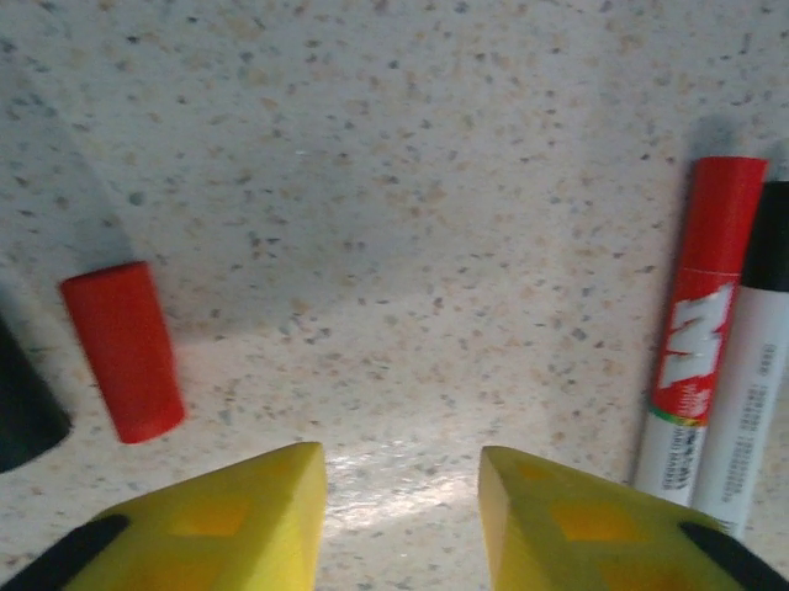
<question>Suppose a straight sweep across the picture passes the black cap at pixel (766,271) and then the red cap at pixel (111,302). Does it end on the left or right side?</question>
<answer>Left.</answer>
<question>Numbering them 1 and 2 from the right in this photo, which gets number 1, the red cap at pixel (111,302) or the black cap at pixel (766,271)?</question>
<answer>The black cap.</answer>
